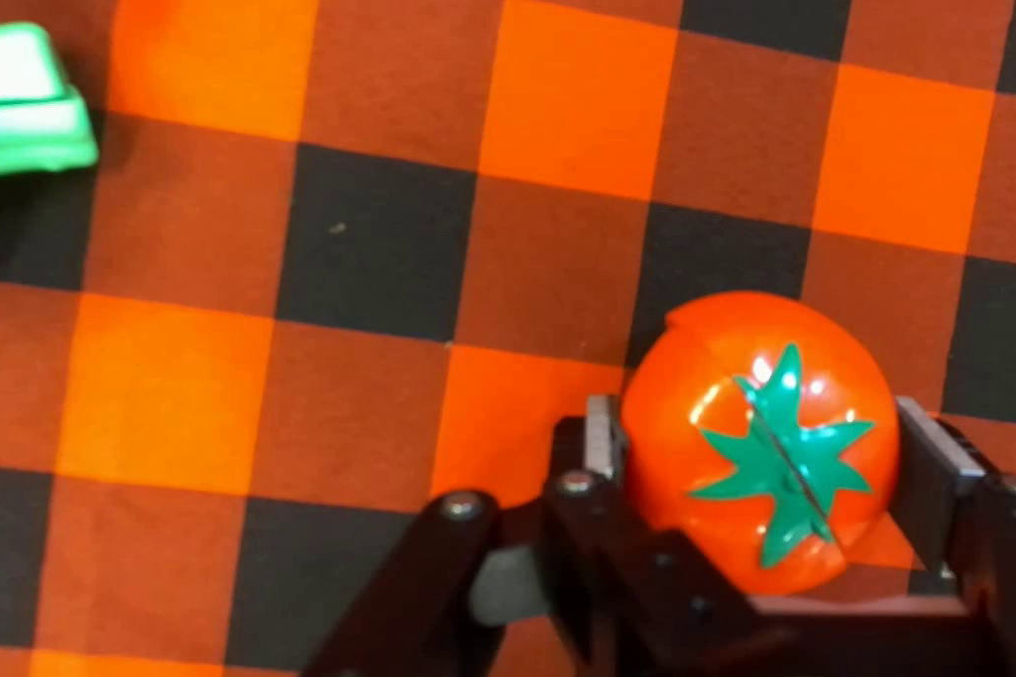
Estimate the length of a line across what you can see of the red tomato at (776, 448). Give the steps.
Physical size ≈ 5.9 cm
Edge pixels: (645, 357), (878, 519)
Apparent size = √((878 - 645)² + (519 - 357)²) = 284 px
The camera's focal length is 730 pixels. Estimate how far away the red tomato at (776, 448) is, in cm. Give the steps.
Distance = focal length · physical size / apparent size = 730 · 5.9 / 284 = 15.2 cm
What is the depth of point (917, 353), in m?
0.187
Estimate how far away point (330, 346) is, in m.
0.172
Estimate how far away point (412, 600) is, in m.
0.095
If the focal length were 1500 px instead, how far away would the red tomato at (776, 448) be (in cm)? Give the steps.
Distance = focal length · physical size / apparent size = 1500 · 5.9 / 284 = 31.2 cm
